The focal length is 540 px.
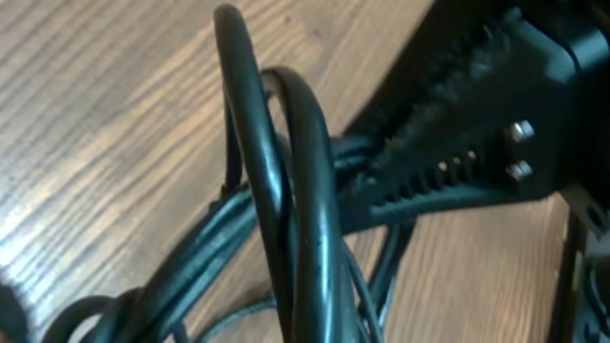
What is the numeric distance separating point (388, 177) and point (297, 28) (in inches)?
11.64

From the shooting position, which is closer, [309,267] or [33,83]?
[309,267]

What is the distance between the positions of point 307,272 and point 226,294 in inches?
9.41

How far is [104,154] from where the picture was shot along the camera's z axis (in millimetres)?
301

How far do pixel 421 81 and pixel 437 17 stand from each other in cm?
1.9

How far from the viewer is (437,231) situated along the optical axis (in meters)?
0.416

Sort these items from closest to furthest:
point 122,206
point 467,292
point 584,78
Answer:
point 584,78
point 122,206
point 467,292

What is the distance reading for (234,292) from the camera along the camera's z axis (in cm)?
30.5

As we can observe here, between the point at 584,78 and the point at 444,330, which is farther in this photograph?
the point at 444,330

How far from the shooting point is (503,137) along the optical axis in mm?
152

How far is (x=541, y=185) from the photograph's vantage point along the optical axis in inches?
6.36

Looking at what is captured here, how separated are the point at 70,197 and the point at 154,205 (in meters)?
0.043

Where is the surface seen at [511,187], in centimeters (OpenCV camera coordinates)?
(6.4, 0.5, 16.4)

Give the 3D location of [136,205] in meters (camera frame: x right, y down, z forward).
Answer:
(-0.092, 0.019, 0.297)

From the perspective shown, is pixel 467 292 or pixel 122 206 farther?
pixel 467 292

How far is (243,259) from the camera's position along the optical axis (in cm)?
31.7

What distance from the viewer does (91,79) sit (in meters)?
0.315

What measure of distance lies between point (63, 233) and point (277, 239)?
220mm

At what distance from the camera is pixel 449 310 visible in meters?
0.387

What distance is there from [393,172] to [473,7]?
0.163 ft

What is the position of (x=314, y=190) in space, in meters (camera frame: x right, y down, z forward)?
(0.001, 0.003, 0.081)

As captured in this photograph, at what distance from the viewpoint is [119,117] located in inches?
12.37

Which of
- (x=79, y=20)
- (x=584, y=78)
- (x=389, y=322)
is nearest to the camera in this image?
(x=584, y=78)
